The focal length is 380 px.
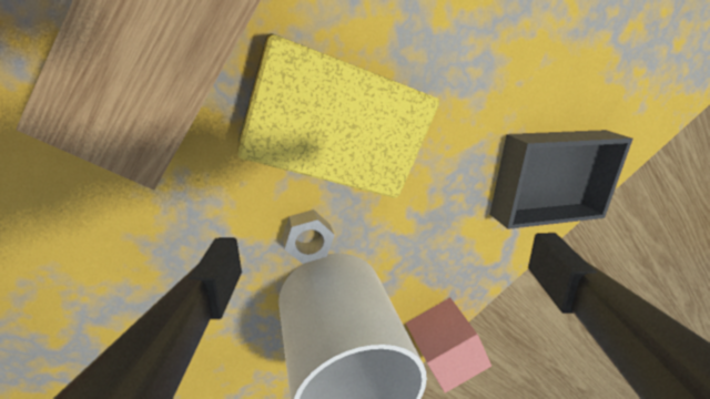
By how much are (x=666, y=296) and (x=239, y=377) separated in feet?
7.324

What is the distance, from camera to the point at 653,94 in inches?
12.42

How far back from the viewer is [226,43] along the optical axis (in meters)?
0.176

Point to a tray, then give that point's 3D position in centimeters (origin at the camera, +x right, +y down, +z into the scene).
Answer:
(557, 176), at (17.3, -1.9, 32.2)

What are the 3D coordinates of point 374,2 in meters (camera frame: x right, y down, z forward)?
(0.012, -0.120, 0.230)

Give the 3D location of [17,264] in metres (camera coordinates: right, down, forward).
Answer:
(-0.216, 0.041, 0.241)

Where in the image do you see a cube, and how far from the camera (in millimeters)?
(448, 344), 317 millimeters

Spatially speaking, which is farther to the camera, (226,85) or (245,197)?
(245,197)

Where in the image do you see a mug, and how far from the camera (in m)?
(340, 325), 0.231 m

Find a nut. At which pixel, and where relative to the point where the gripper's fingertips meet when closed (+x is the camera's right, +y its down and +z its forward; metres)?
(312,246), offset (-0.041, 0.020, 0.173)

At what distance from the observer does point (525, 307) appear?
1.595m

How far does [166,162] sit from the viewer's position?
7.55 inches

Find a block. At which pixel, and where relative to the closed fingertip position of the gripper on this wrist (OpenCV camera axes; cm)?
(132, 79), offset (-11.1, -7.1, 6.3)

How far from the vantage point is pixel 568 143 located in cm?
28.1

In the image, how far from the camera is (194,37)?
0.172 metres

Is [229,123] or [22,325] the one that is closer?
[229,123]

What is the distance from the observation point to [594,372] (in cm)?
196.5

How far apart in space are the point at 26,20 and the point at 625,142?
39.5 centimetres

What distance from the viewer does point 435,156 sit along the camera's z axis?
0.286m

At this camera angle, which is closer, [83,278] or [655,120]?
[83,278]

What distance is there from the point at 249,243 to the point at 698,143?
1.836 meters

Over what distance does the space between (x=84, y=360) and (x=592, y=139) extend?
420 millimetres

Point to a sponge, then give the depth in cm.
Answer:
(333,120), 22.6 cm
